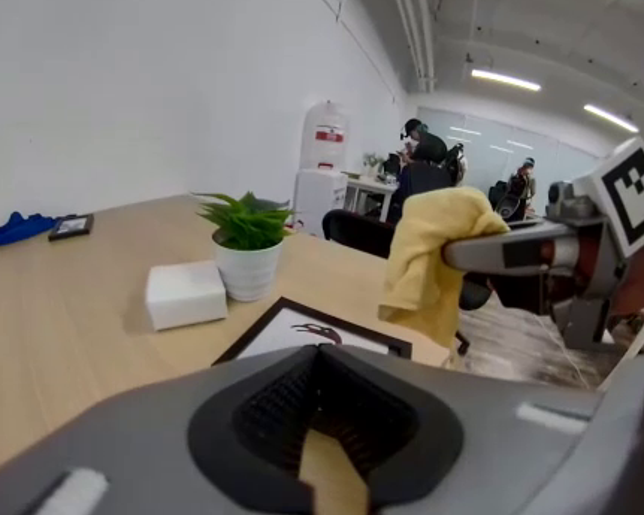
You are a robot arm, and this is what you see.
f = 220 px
Which is closest to the camera between the point at (x=148, y=142) and the point at (x=121, y=338)? Tell me briefly.
Looks like the point at (x=121, y=338).
Which is closest to the camera between the point at (x=374, y=148) and the point at (x=322, y=48)? Tell me briefly.
Looks like the point at (x=322, y=48).
Which is closest to the camera between the point at (x=450, y=182) and the point at (x=145, y=133)? Tell me briefly.
Looks like the point at (x=145, y=133).
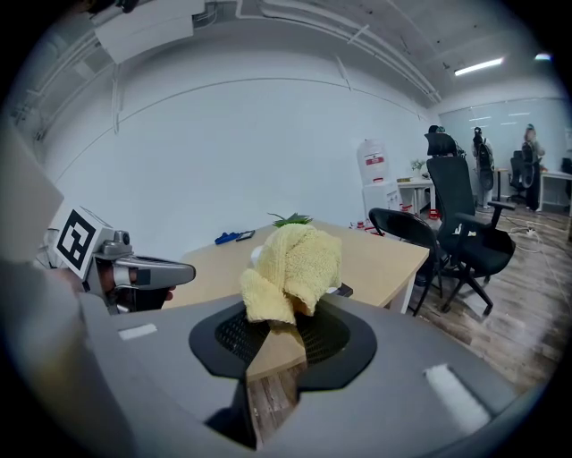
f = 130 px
Which is closest to the camera between the point at (x=297, y=163) and the point at (x=230, y=160)? Tell me briefly.
Looks like the point at (x=230, y=160).
Which is closest to the camera between the point at (x=245, y=106) and the point at (x=222, y=304)? Tell me briefly.
Looks like the point at (x=222, y=304).
Which is closest to the camera between the point at (x=303, y=167) and the point at (x=177, y=240)? Tell me briefly.
Looks like the point at (x=177, y=240).
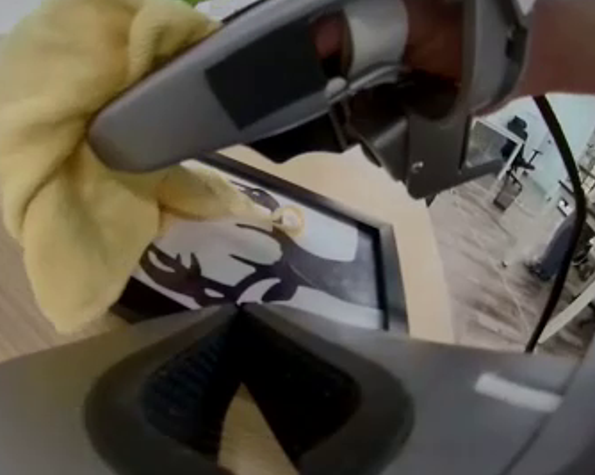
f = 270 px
Which is closest to the camera between the point at (x=236, y=168) and the point at (x=171, y=68)? Tell me briefly.
Looks like the point at (x=171, y=68).
Which is closest to the camera between the point at (x=27, y=134) and the point at (x=431, y=285)? Tell me briefly.
Looks like the point at (x=27, y=134).
Which is closest to the camera between the point at (x=22, y=13) and the point at (x=431, y=144)? Tell me briefly.
Looks like the point at (x=431, y=144).
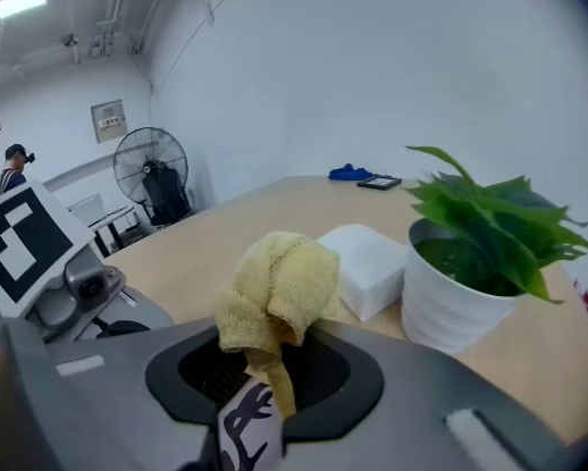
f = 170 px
Which is closest to the camera between the point at (x=290, y=294) and the point at (x=211, y=272)? Tell me briefly.
Looks like the point at (x=290, y=294).
Which is closest to the camera between the point at (x=372, y=181) and the point at (x=307, y=171)? Tell me briefly.
Looks like the point at (x=372, y=181).
Which is closest to the camera between the point at (x=170, y=200) and the point at (x=183, y=104)? Tell me briefly.
Looks like the point at (x=183, y=104).
